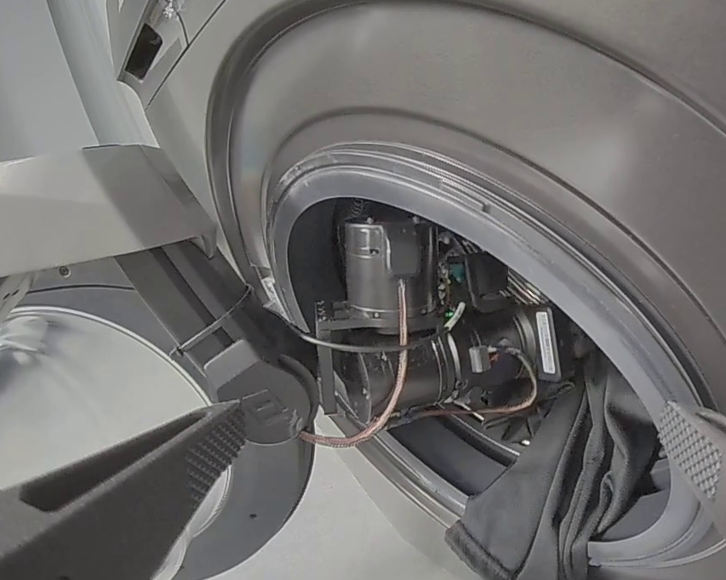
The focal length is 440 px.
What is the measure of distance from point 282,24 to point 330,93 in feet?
0.122

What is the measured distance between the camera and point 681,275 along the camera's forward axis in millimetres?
110

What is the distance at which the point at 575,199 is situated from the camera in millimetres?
123

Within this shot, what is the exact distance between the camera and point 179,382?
400mm

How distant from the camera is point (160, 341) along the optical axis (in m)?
0.384

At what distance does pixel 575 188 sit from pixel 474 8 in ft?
0.202

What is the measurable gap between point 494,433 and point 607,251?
315mm

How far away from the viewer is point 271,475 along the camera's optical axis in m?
0.452

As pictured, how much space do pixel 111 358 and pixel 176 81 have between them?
0.248 m

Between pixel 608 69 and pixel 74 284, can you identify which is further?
pixel 74 284

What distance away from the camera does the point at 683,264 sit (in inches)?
4.22

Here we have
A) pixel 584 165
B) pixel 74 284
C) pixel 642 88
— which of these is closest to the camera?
pixel 642 88

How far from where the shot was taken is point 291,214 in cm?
26.7

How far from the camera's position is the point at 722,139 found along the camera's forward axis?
75 mm

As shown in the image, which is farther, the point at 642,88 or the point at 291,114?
the point at 291,114

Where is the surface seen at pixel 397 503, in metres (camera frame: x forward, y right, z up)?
(0.529, 0.034, -0.261)

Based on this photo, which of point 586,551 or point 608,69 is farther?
point 586,551

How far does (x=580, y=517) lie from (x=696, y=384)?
0.593 feet

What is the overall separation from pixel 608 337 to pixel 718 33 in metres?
0.103

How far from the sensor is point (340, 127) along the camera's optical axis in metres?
0.190

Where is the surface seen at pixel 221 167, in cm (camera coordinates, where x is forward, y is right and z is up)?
(31.8, -10.7, 8.7)

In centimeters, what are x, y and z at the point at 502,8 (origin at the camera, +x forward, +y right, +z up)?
(9.4, 3.5, 7.2)

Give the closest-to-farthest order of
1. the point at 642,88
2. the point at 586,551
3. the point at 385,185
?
the point at 642,88 → the point at 385,185 → the point at 586,551
